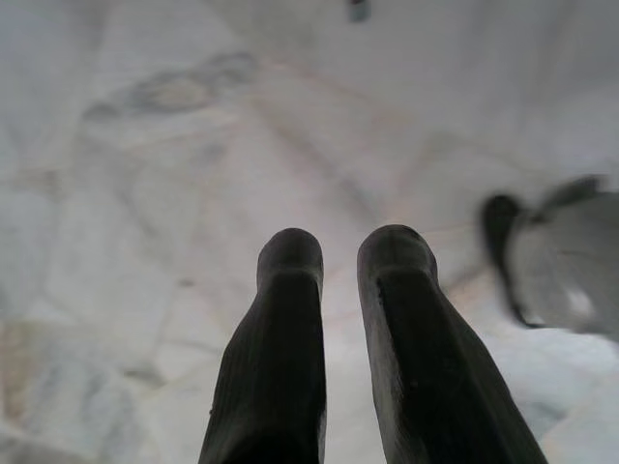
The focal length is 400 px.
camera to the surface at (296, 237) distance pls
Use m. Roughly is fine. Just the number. 0.10
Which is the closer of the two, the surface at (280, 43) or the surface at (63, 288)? surface at (280, 43)
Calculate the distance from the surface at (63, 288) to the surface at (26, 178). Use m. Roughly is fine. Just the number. 0.25
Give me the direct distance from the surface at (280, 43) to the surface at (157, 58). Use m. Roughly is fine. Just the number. 0.26
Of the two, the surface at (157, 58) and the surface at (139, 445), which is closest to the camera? surface at (157, 58)
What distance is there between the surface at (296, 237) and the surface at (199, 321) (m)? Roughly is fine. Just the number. 0.70
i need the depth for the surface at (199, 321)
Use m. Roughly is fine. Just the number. 0.74
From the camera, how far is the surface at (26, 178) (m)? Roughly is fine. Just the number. 0.84
